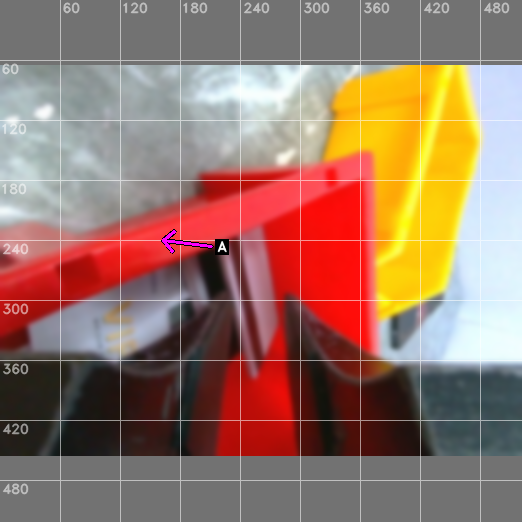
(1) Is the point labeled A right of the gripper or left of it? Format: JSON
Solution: {"value": "left"}
